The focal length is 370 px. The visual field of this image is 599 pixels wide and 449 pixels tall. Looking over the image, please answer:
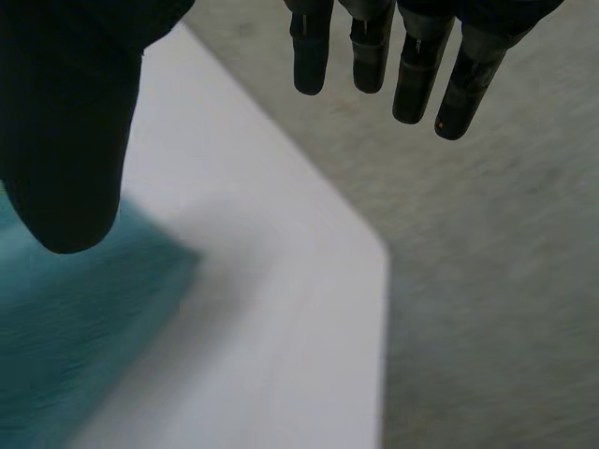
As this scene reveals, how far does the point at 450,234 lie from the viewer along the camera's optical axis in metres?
0.65

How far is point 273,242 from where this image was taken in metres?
0.42

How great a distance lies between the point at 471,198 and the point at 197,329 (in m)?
0.52

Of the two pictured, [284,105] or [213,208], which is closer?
[213,208]

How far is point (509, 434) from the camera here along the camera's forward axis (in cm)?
79.2

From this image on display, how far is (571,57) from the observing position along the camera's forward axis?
0.50 m

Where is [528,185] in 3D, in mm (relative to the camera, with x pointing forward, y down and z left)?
(578, -57, -367)

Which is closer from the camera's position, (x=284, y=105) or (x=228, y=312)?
(x=228, y=312)

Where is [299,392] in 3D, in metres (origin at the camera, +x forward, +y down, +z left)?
(0.304, 0.141, -0.002)

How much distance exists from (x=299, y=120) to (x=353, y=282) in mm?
298

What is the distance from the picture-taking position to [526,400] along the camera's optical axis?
0.75 m

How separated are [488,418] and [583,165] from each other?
1.864 feet

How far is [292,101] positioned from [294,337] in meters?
0.42

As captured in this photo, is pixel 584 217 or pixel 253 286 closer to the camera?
pixel 253 286

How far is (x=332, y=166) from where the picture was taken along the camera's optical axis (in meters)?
0.65

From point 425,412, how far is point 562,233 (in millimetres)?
500

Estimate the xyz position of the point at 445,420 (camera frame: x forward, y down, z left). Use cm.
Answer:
(82.6, 45.0, -33.6)

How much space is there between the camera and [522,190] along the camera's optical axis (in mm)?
584

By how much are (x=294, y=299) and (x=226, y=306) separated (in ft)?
0.30

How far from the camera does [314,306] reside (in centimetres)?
39.6

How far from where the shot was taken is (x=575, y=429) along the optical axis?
745 millimetres
